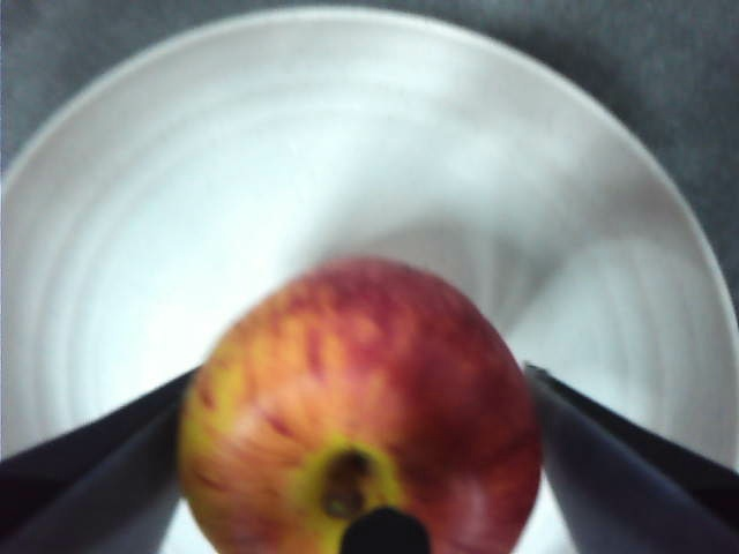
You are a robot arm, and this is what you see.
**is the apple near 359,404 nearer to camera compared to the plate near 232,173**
yep

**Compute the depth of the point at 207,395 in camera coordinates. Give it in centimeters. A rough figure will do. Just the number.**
9

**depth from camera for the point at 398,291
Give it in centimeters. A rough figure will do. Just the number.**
10

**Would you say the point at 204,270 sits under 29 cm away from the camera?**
yep

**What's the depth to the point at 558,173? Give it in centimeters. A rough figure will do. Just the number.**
13

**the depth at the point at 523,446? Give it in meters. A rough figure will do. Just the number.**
0.09

